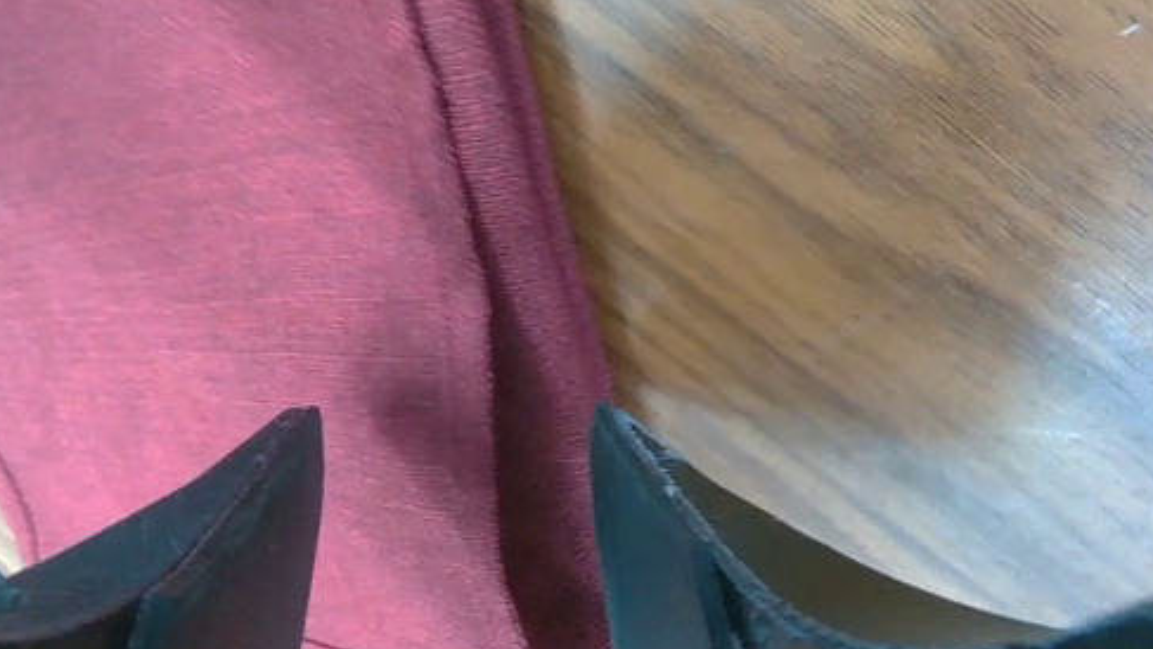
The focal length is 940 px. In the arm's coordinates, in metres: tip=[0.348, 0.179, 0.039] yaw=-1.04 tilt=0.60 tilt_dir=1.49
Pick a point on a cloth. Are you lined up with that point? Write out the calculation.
Cloth: at (129, 36)
Spot straight below the gripper: (517, 355)
Offset right in the picture: about -0.084 m
Offset up in the picture: about 0.046 m
Picture right, in the arm's axes = (cos(yaw), sin(yaw)) = (cos(-1.04), sin(-1.04)) = (0.506, -0.862)
Picture up, in the arm's axes = (-sin(yaw), cos(yaw)) = (0.862, 0.506)
Move = offset right * picture right + offset up * picture up = -0.084 * (0.506, -0.862) + 0.046 * (0.862, 0.506) = (-0.003, 0.096) m
New position = tip + move = (0.348, 0.179) + (-0.003, 0.096) = (0.345, 0.275) m
Length of the move = sqrt((-0.003)^2 + 0.096^2) = 0.096 m
Lined up (within 0.02 m)? 0.096 >= 0.02, so no
